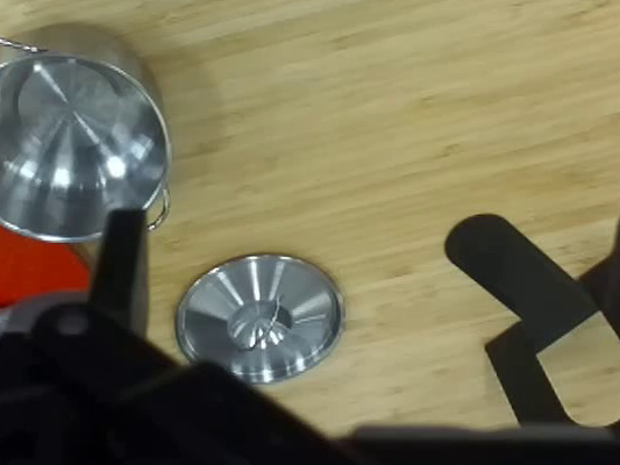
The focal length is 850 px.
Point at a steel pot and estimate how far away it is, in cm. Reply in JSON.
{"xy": [58, 141], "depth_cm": 52.8}
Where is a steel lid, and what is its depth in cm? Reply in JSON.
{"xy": [259, 315], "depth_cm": 61.4}
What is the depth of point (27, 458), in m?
0.115
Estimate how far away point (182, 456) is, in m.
0.086
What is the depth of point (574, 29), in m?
0.518
